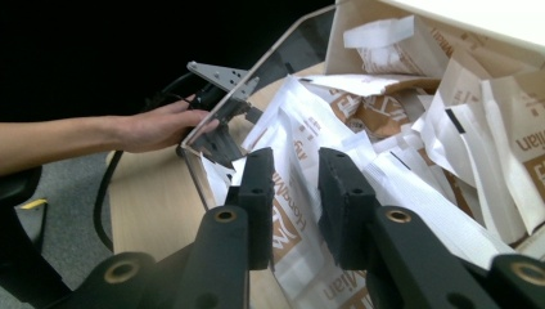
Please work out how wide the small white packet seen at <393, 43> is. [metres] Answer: 0.024
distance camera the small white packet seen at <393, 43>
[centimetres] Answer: 13.1
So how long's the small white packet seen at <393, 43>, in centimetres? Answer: 4.9
